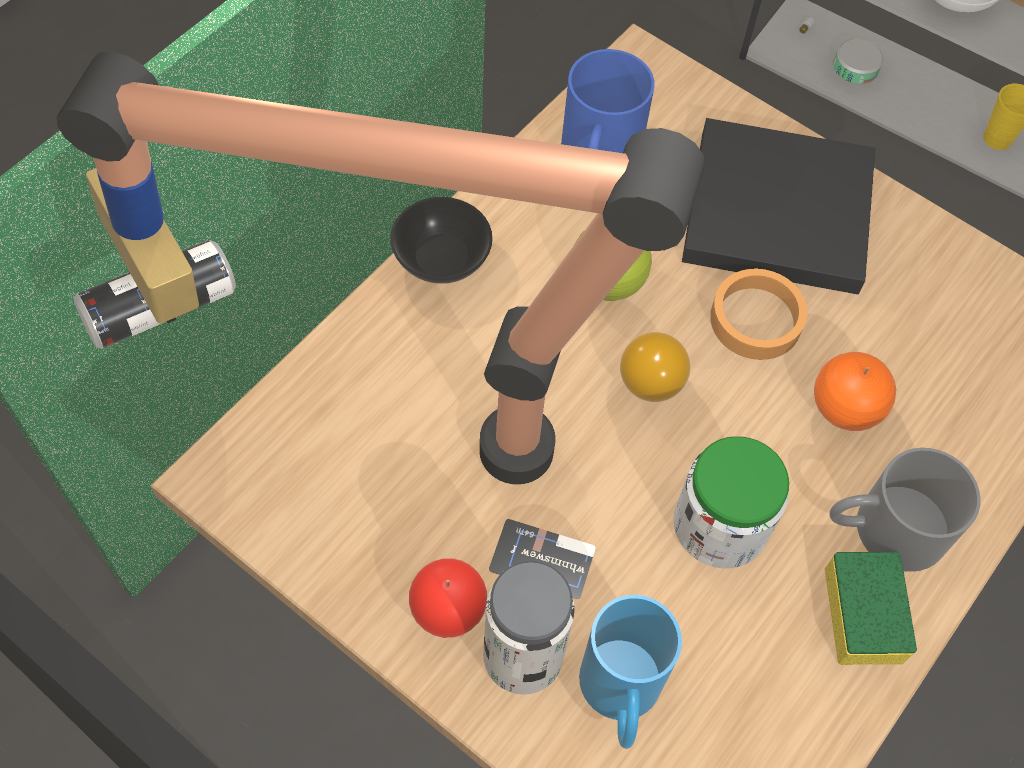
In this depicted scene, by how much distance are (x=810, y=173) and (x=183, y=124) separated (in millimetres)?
712

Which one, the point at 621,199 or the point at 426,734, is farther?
the point at 426,734

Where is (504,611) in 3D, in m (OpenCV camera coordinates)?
(-0.006, 0.174, 0.985)

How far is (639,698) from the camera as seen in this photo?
1.039 metres

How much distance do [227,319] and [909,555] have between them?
2.857 feet

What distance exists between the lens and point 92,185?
1073 mm

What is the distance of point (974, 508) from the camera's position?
112.2 cm

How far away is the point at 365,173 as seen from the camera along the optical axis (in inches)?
34.48

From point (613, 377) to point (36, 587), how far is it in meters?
1.024

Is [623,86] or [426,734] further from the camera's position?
[426,734]

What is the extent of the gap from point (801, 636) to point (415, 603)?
0.343m

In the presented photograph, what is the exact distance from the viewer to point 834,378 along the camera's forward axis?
1.198 meters

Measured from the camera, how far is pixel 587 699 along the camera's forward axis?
1.098 meters

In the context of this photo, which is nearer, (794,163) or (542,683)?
(542,683)

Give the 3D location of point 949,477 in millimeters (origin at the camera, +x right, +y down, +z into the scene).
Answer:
(394, 84, 1160)

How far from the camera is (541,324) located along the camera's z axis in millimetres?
974

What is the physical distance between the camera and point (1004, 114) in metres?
2.222
